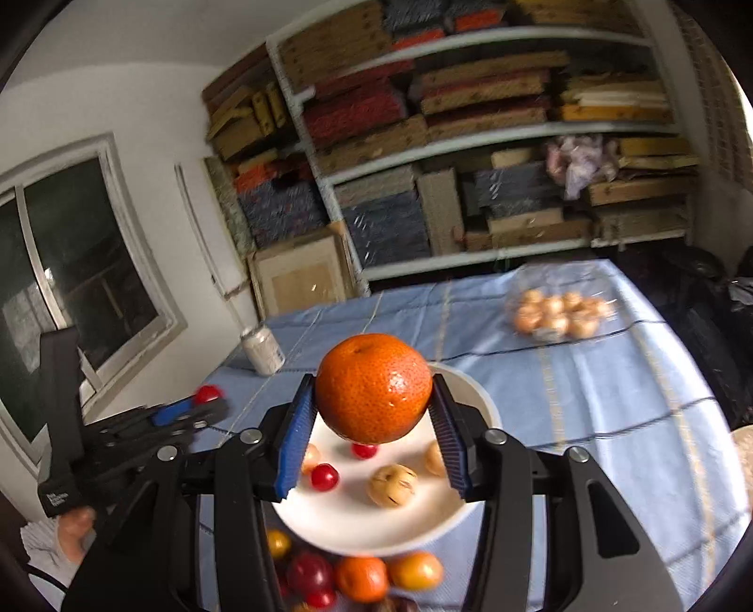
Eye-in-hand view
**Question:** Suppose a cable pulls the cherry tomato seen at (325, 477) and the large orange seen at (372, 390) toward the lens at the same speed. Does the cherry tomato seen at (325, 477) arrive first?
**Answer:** No.

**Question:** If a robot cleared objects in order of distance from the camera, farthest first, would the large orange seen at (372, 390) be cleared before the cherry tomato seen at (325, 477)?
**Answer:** No.

